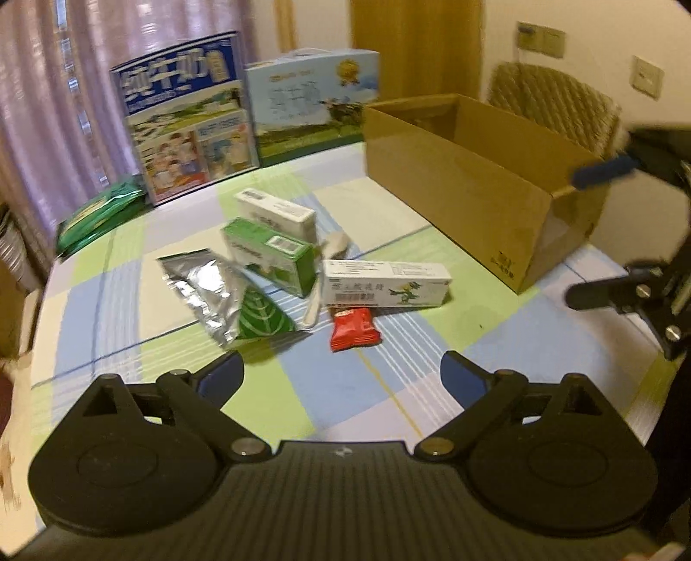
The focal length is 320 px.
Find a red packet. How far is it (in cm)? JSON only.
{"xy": [355, 330], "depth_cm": 29.5}
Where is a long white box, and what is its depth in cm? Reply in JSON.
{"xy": [387, 283], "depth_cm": 29.2}
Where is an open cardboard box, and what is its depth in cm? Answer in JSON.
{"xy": [475, 190], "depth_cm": 32.6}
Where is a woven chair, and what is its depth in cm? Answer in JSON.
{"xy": [557, 104], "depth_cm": 63.8}
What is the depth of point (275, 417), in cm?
25.1
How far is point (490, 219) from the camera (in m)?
0.32
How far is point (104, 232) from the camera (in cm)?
47.0
